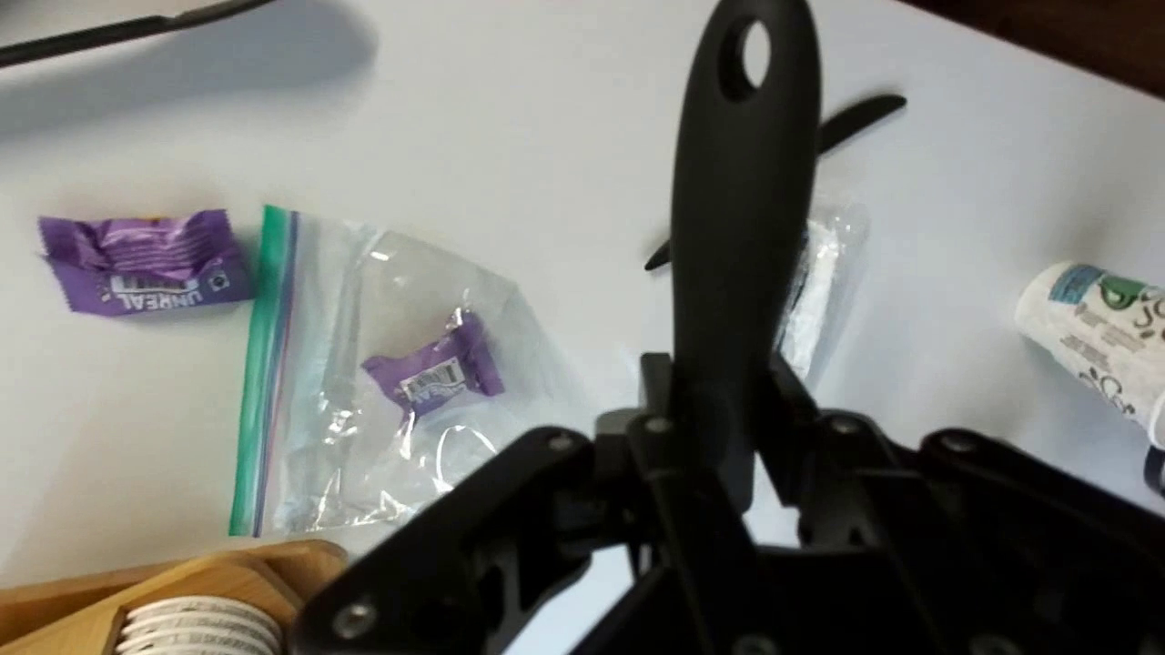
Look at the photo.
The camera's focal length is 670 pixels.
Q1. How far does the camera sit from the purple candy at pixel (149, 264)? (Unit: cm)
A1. 27.9

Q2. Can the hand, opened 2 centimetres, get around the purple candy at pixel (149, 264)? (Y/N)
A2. N

